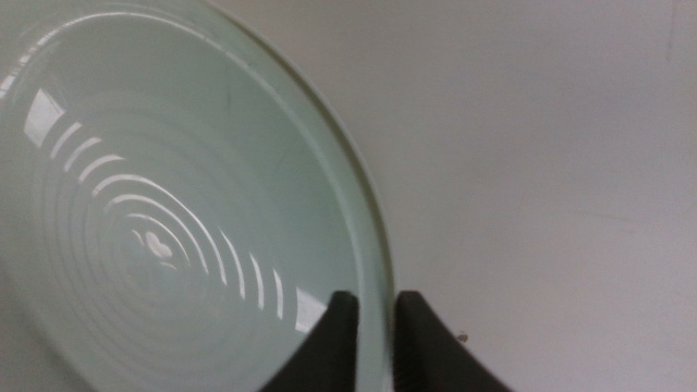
For this photo, is the spot at 581,118 or the spot at 423,319 closer to the camera?
Options: the spot at 423,319 | the spot at 581,118
the spot at 423,319
Tell me the distance between the spot at 509,353 and the spot at 423,319.
Options: 119 mm | 70 mm
70 mm
Work out how far the spot at 431,262 is from the camera's viewpoint.
Options: 155 mm | 77 mm | 38 mm
155 mm
In this image, is the spot at 509,353 over 380 mm away from the camera?
Options: Yes | No
No
depth from camera for the spot at 482,280
Options: 320 mm | 152 mm
152 mm
What's the z-distance of the spot at 196,161 from the camera?
Options: 158 mm | 325 mm
158 mm
Tell me the distance from the viewpoint to the spot at 637,363.
Options: 145 mm | 69 mm
145 mm
